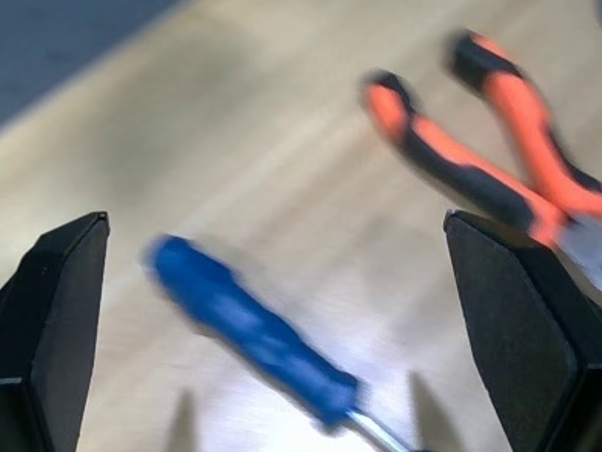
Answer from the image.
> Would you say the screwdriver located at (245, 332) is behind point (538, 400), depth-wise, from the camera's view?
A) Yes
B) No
A) Yes
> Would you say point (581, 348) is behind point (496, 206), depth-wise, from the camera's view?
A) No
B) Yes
A) No
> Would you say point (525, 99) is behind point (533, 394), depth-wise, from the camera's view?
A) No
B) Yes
B) Yes
